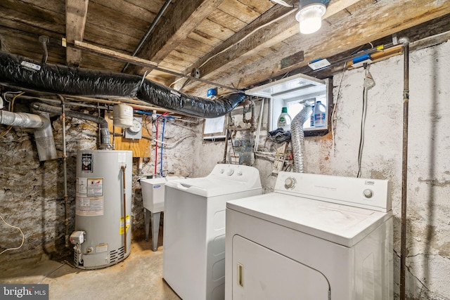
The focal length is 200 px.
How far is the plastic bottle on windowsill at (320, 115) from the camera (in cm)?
175.1
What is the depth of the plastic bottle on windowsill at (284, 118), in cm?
199.0
